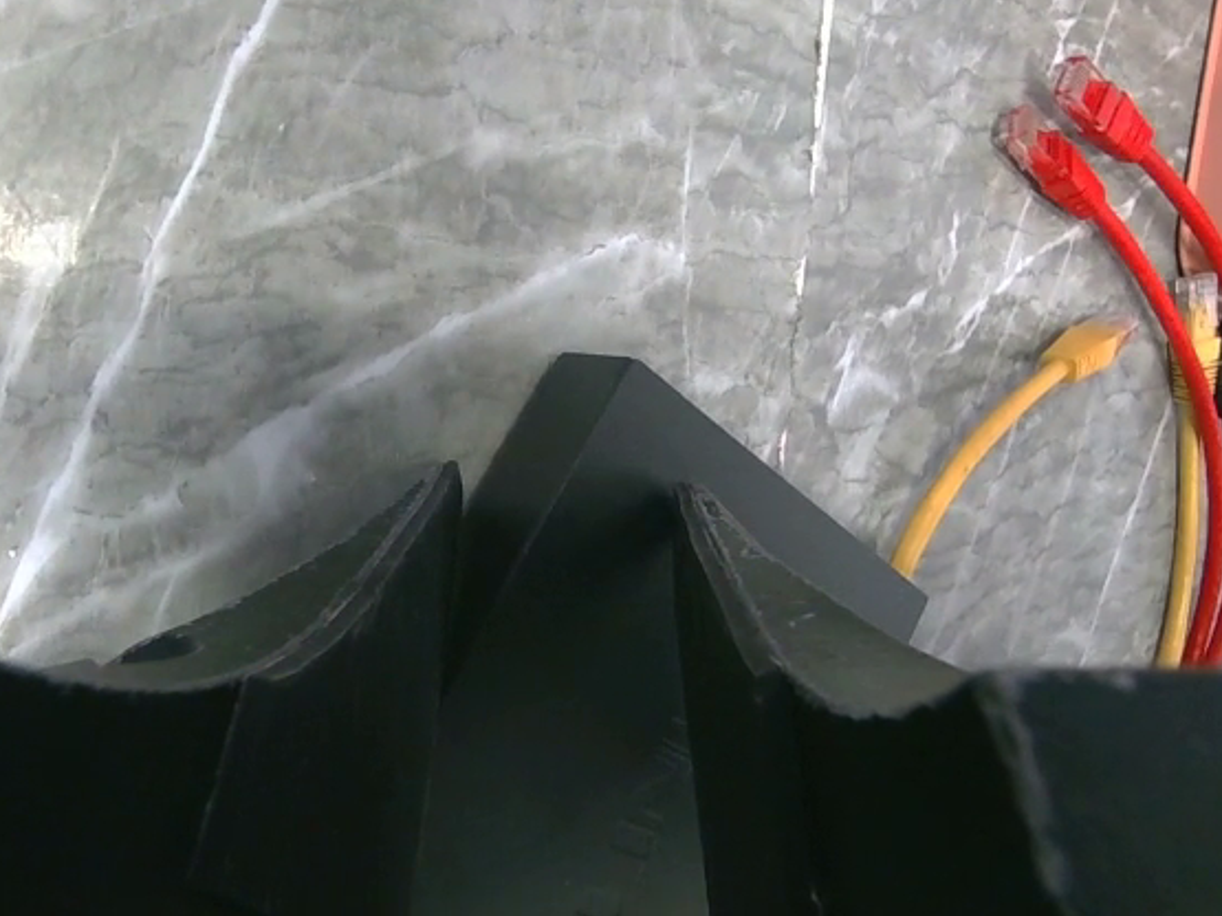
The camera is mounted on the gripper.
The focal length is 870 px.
The red plug at 1097,104 and the yellow plug at 1086,349: distance (centimetres)?
7.1 centimetres
Tell me if the red plug at 1097,104 is wider than 3 centimetres.
Nope
